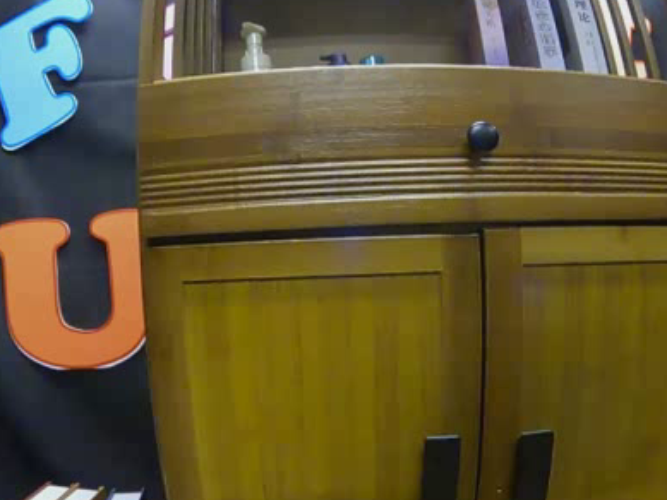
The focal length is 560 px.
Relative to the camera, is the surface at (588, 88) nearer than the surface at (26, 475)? Yes
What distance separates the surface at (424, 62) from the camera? About 0.837 meters
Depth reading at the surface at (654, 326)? About 0.441 meters
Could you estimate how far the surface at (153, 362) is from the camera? About 0.431 meters
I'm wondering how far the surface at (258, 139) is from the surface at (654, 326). About 0.399 meters
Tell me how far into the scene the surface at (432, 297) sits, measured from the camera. About 0.439 meters
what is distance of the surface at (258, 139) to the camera About 0.441 meters
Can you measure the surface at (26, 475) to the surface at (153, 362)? About 0.709 meters
